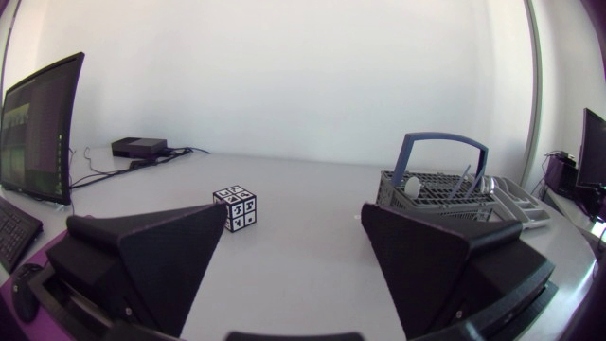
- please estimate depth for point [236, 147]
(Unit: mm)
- It's 823 mm away.
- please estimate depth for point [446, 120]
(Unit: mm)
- It's 765 mm away.
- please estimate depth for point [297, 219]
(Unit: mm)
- It's 433 mm away.
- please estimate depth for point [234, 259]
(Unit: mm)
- It's 301 mm away.
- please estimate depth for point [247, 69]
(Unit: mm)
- It's 740 mm away.
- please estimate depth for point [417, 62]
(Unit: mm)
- It's 706 mm away.
